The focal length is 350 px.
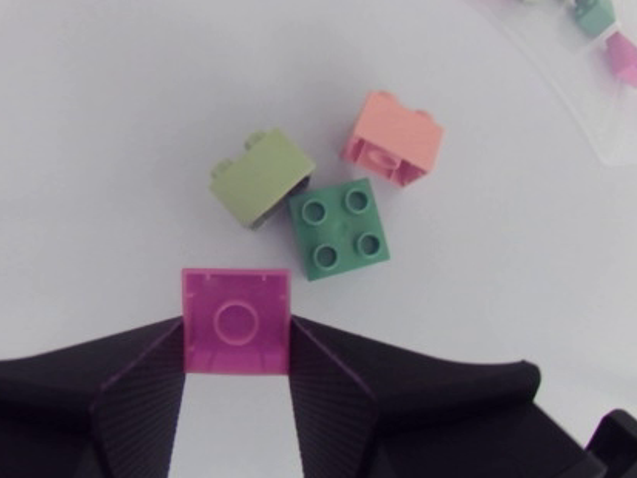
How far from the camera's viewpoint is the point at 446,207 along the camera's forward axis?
150mm

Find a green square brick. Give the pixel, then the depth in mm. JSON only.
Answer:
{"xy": [337, 228], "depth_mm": 125}

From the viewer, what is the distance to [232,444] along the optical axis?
135 mm

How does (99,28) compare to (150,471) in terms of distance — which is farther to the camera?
(99,28)

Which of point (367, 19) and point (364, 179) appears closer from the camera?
point (364, 179)

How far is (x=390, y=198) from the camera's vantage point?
0.147 meters

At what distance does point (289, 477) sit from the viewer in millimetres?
136

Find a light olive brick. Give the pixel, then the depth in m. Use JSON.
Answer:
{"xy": [261, 173], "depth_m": 0.112}

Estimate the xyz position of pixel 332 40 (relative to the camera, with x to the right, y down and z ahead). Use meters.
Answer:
(0.011, -0.094, 0.150)

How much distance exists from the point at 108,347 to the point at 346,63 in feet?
0.488

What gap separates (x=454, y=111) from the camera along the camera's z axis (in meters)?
0.154

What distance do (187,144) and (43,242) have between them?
8.6 cm

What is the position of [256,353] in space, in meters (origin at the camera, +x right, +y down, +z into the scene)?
(-0.017, 0.033, 0.096)

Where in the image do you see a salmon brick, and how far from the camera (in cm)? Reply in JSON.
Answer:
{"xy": [394, 136], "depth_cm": 11.8}

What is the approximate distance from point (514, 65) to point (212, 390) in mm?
229

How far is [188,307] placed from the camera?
9.3 centimetres

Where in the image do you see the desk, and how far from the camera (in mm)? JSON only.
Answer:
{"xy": [70, 127], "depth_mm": 134}

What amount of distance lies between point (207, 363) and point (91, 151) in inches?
4.50

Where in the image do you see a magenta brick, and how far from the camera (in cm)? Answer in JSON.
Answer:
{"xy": [238, 312], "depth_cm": 9.5}

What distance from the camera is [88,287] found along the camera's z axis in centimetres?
13.1

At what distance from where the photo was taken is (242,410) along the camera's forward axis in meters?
0.136

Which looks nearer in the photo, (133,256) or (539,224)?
(133,256)
